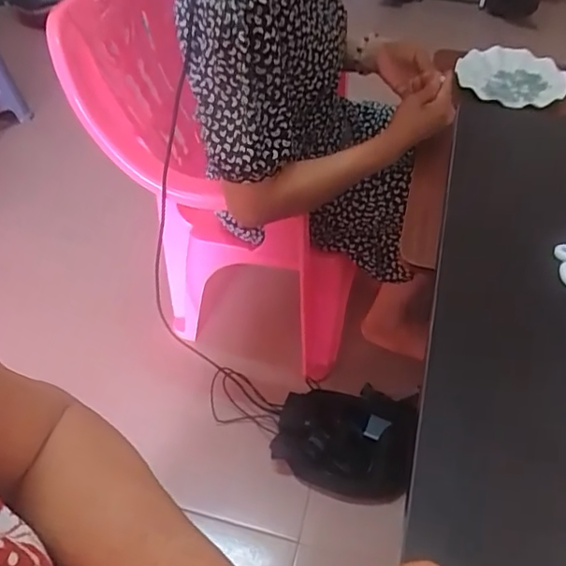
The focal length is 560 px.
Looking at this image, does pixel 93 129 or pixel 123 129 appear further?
pixel 123 129

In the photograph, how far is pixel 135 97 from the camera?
1.034m

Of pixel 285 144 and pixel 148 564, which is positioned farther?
pixel 285 144

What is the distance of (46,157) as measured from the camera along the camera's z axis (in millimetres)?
2021

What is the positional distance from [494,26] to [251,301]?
2.094m

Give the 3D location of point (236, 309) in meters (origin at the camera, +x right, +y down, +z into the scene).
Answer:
(-0.098, 0.055, 1.182)

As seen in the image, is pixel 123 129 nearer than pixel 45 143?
Yes

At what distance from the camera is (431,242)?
37.85 inches

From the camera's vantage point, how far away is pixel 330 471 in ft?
3.403

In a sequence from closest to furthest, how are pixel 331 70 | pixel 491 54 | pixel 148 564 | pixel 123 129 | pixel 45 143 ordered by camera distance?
pixel 148 564 → pixel 331 70 → pixel 123 129 → pixel 491 54 → pixel 45 143

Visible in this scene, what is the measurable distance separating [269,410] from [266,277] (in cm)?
27.8

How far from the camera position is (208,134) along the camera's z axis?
77.7cm

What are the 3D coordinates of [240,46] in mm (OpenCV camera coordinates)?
(-52, -290, 693)

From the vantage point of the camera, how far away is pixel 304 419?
1.114 m

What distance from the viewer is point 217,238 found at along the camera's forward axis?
1.078 metres

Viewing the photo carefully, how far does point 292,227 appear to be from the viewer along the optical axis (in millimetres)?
980

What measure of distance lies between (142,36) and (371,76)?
45.0cm

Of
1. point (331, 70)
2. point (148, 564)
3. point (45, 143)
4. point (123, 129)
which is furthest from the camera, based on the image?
point (45, 143)

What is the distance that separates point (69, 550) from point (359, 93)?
3.389 ft

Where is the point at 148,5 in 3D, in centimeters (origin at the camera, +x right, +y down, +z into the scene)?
(-25.9, -53.4, 108.5)

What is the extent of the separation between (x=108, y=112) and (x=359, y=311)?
31.74 inches

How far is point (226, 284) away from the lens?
3.772ft

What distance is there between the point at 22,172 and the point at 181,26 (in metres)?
1.503
